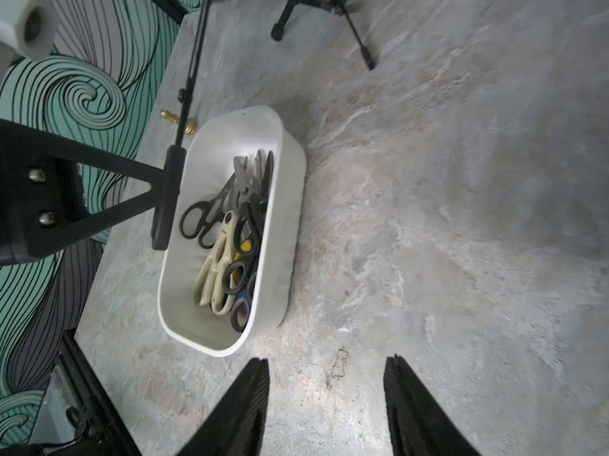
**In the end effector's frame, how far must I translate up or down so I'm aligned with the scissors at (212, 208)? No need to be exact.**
The TCP, moving up or down in the gripper's own frame to center on the scissors at (212, 208), needs to go 5 centimetres down.

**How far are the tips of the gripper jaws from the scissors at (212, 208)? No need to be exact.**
30 centimetres from the fingertips.

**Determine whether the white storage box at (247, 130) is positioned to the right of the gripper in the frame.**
nope

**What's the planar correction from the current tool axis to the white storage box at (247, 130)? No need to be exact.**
The gripper should go 10 centimetres to the left and 4 centimetres up.

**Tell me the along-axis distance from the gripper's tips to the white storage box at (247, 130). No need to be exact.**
Around 28 centimetres to go.

